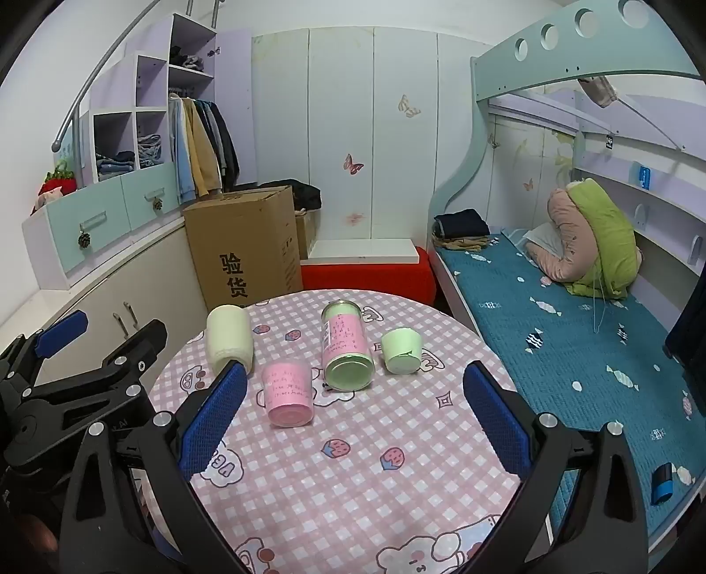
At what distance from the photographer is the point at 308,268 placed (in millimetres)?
1479

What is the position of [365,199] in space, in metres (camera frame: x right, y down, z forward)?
(0.081, -0.552, 1.667)

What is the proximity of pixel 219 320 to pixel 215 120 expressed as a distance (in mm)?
1419

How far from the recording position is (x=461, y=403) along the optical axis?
321mm

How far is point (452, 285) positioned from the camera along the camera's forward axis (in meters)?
1.245

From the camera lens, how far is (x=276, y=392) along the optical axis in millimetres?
290

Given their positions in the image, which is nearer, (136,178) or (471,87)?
(136,178)

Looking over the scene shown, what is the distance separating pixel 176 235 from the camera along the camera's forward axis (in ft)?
3.273

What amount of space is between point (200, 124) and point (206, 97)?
431mm

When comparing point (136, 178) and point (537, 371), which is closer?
point (537, 371)

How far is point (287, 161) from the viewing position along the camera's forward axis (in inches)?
60.96

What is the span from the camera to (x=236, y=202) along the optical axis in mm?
976

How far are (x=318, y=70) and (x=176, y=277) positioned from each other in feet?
4.623

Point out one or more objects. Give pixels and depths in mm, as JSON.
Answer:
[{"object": "cream cup", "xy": [230, 337], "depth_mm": 357}, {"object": "small pink cup", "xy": [288, 392], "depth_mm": 289}, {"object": "pink checked cloth", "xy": [375, 485], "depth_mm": 232}, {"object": "small green cup", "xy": [400, 350], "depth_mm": 352}]

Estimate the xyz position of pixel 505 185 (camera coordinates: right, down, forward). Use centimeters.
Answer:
(103.2, -68.5, 153.5)

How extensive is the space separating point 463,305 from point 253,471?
1.017 meters

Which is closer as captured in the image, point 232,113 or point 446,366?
point 446,366

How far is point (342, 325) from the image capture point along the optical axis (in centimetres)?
37.9
